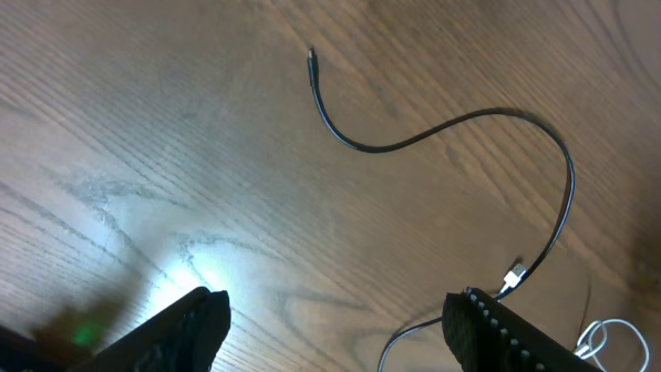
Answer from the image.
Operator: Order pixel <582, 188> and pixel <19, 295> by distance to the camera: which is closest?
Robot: pixel <19, 295>
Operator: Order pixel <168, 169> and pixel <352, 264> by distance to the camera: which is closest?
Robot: pixel <168, 169>
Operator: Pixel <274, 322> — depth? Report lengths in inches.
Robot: approximately 15.1 inches
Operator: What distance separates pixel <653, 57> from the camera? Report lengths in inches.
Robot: approximately 15.1 inches
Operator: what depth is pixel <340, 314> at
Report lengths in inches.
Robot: approximately 15.5 inches
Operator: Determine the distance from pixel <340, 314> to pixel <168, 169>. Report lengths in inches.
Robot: approximately 9.1 inches
